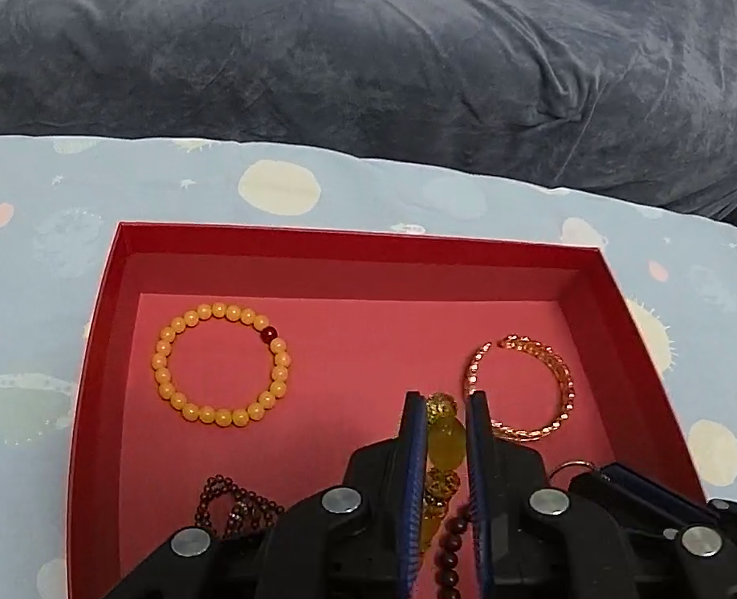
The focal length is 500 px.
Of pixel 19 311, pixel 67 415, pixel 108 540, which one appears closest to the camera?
pixel 108 540

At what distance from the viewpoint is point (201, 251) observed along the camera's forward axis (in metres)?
0.212

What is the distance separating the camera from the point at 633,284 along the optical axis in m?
0.306

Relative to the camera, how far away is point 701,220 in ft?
1.241

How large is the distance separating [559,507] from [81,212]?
0.285m

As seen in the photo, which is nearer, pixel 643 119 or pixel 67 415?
pixel 67 415

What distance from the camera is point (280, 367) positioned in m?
0.218

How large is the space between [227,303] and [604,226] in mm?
271

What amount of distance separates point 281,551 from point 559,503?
0.151 ft

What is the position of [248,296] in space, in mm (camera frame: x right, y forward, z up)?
(-59, 240, 1)

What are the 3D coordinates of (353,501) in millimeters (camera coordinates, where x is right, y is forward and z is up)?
(-3, 80, -35)

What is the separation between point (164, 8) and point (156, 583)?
719 mm

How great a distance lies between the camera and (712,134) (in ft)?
2.515

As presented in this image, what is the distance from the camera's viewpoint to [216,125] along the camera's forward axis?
0.689m

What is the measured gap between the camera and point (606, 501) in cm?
14.2

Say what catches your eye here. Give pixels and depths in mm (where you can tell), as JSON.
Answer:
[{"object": "yellow bead bracelet", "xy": [220, 364]}, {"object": "amber bracelet", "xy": [445, 446]}, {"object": "dark beads", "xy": [228, 499], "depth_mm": 184}]

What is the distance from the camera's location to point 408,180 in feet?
1.059

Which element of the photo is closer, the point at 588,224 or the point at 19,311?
the point at 19,311
